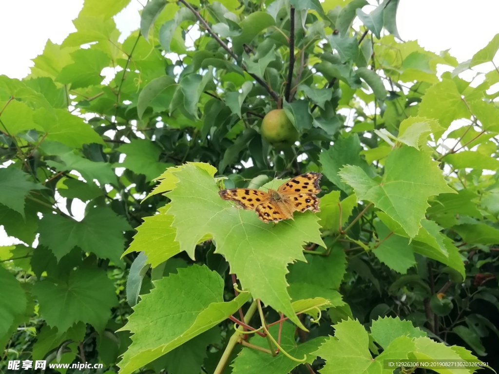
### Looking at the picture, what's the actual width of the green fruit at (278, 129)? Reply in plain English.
About 45 mm.

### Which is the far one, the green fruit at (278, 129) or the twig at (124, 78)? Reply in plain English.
I think the twig.

